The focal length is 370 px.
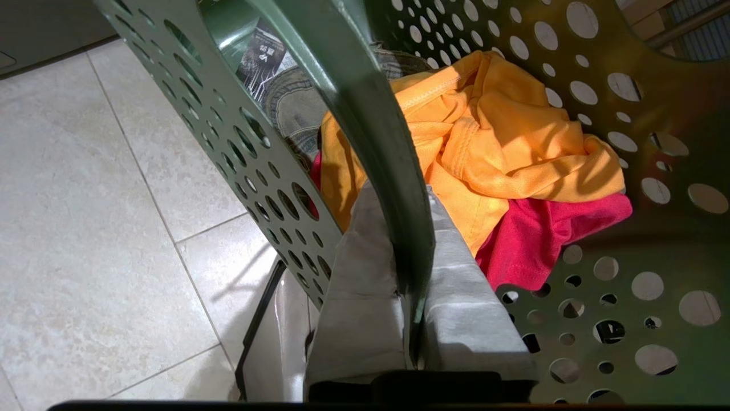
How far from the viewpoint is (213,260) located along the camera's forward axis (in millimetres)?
739

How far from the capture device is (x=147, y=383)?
2.395 ft

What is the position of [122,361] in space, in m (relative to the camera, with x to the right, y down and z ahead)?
(-0.462, 0.292, 0.707)

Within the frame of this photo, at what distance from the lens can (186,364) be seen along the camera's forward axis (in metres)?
0.742

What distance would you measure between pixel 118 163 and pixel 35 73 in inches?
8.00

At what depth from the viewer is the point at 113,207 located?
69.6 cm

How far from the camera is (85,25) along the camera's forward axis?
0.602 metres

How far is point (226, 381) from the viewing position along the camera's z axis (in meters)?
0.750

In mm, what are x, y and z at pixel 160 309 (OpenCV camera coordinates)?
(-403, 198, 732)

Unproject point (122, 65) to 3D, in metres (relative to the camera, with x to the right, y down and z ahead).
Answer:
(-0.453, -0.270, 0.695)

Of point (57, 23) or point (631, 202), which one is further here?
point (57, 23)

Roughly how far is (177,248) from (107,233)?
12.6 cm

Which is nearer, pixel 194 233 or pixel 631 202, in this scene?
pixel 631 202

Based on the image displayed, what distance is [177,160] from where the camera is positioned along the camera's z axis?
2.353ft

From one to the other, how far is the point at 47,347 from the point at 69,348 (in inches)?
1.39

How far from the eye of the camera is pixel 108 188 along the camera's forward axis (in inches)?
27.31

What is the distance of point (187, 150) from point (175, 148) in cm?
2.2

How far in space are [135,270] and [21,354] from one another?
0.235m

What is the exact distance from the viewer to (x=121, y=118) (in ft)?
2.283

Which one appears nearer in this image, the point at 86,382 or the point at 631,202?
the point at 631,202

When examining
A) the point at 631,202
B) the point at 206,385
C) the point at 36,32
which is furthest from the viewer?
the point at 206,385

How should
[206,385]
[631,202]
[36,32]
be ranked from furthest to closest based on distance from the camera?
[206,385]
[36,32]
[631,202]

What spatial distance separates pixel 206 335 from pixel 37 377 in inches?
11.44
